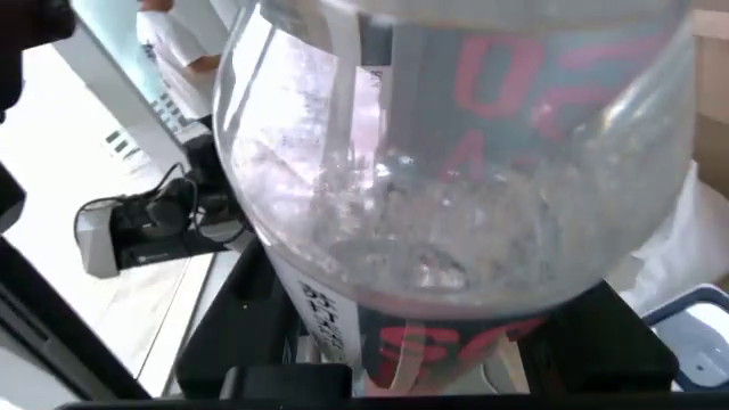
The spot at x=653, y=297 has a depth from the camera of 39 cm.
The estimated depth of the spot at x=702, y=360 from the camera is 32 cm.
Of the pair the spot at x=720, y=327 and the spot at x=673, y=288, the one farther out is the spot at x=673, y=288.
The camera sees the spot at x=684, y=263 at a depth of 40 cm.
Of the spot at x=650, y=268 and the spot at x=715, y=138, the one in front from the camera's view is the spot at x=650, y=268.
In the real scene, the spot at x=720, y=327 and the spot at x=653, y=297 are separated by 7 cm, point to point.
